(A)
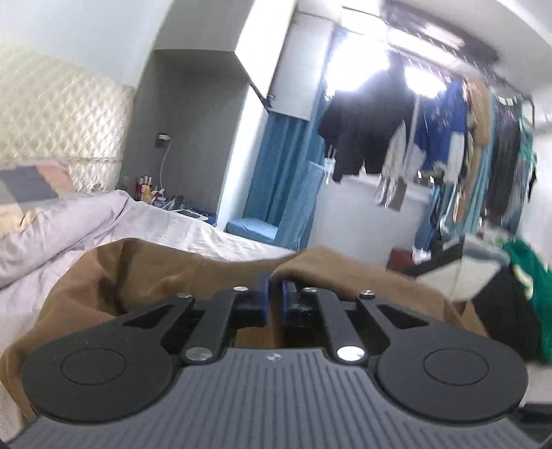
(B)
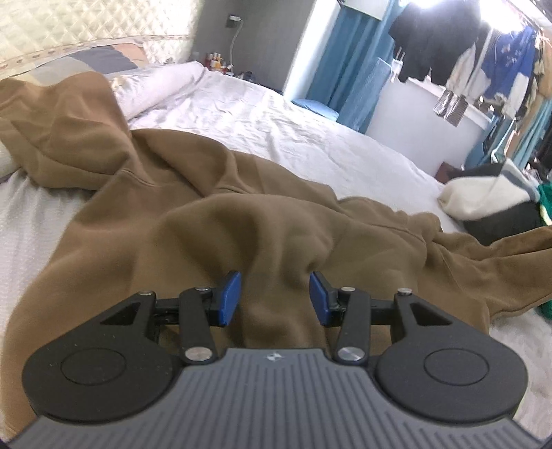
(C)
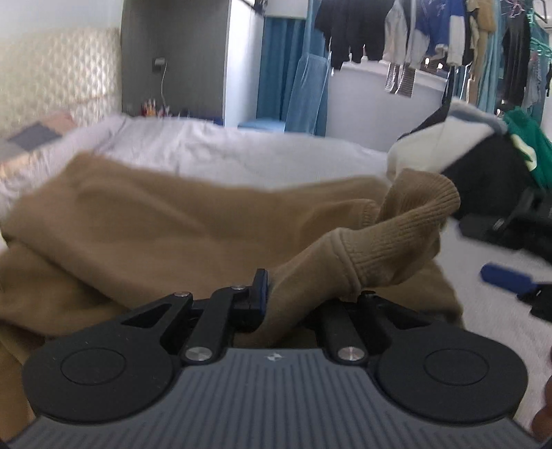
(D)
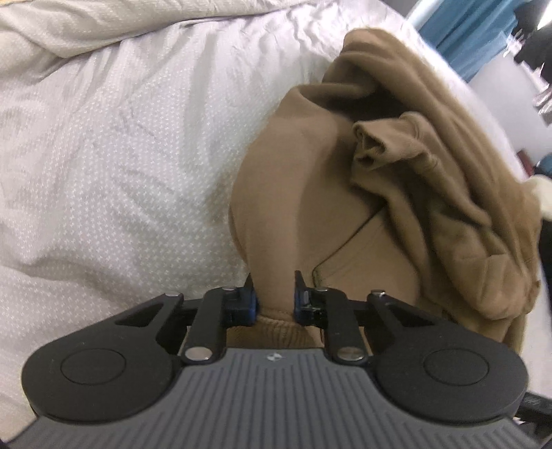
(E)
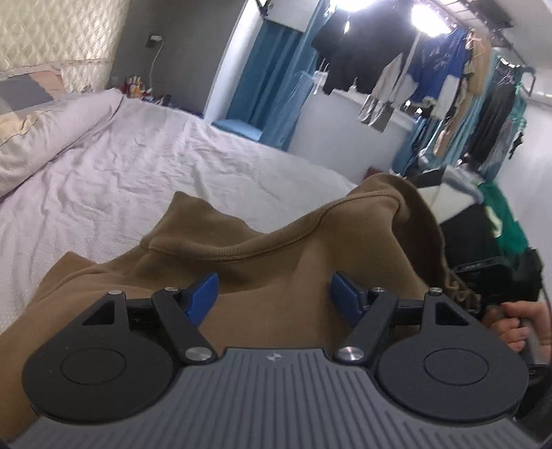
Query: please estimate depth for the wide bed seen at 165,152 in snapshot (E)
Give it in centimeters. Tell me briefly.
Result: Somewhere near 58.2 cm.
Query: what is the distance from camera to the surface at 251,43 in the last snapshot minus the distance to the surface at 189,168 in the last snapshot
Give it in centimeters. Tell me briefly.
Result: 120.4 cm behind.
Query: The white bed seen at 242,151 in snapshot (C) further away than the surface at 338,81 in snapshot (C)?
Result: No
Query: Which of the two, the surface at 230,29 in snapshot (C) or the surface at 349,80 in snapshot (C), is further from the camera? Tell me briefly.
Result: The surface at 349,80 in snapshot (C) is farther.
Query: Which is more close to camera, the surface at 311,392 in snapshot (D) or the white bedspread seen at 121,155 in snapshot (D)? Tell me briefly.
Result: Closer: the surface at 311,392 in snapshot (D)
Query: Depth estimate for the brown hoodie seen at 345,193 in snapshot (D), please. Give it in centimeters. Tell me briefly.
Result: Looks like 21.6 cm.
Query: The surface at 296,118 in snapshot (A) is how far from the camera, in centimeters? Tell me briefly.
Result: Close to 219.8 cm.
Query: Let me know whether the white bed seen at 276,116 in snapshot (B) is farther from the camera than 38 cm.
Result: Yes
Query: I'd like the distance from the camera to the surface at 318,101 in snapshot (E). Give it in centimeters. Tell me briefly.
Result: It's roughly 217.5 cm from the lens.
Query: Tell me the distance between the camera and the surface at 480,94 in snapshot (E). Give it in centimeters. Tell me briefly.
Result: The depth is 117.9 cm.
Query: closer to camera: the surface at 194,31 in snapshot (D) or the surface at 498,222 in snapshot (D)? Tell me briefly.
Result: The surface at 498,222 in snapshot (D) is nearer the lens.
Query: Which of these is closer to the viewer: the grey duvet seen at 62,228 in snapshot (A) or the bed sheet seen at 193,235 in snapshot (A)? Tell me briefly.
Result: I'd say the grey duvet.
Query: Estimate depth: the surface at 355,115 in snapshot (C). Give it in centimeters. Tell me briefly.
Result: It's about 212.8 cm away.
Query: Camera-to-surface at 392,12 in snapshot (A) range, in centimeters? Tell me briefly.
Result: Estimated at 141.3 cm.
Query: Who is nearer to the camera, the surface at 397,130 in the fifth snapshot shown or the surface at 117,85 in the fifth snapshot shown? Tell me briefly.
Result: Closer: the surface at 117,85 in the fifth snapshot shown
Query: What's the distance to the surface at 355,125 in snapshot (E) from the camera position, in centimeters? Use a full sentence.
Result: The camera is 227.1 cm from the surface at 355,125 in snapshot (E).
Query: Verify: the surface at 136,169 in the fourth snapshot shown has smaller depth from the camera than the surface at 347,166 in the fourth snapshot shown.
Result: Yes
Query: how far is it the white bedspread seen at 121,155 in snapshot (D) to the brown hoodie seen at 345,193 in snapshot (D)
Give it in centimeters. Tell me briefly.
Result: That's roughly 19.3 cm.
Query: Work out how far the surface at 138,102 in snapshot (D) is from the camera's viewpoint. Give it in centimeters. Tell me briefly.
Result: 21.0 cm.
